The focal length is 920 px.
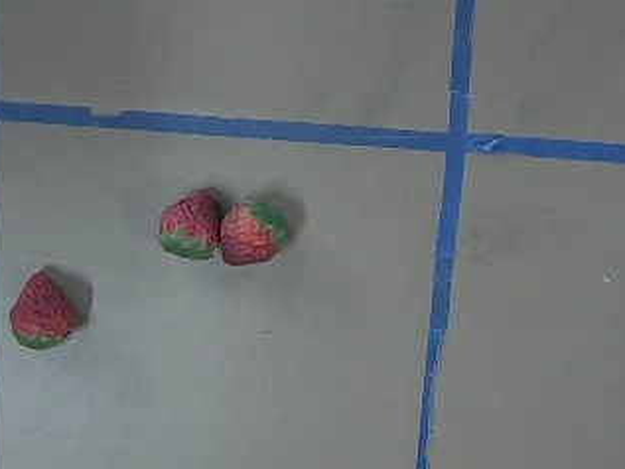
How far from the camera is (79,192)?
0.49m

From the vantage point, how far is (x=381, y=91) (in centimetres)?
47.3

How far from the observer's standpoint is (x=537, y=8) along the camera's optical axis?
1.517 feet

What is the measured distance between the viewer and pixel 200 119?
1.577 ft

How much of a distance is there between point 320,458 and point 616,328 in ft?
0.58

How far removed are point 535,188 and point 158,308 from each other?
0.691ft

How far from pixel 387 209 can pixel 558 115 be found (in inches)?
4.02

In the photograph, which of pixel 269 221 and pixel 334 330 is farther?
pixel 334 330

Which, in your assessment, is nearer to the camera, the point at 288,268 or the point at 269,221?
the point at 269,221

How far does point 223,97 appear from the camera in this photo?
0.48 metres

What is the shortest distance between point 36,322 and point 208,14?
0.583 feet

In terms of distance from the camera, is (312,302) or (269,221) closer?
(269,221)

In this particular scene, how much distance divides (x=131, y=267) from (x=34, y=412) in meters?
0.10

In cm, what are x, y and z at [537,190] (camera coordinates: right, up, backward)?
(11.9, 2.4, -47.7)

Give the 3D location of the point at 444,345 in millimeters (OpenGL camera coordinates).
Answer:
(72, -60, -492)

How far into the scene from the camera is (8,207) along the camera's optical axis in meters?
0.49

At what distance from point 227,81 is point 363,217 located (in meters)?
0.10

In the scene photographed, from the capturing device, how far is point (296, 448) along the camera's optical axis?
0.51 metres

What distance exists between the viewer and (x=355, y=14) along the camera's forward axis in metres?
0.47

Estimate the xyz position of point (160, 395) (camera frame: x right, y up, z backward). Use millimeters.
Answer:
(-82, -88, -505)

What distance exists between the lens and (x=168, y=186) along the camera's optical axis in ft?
1.60
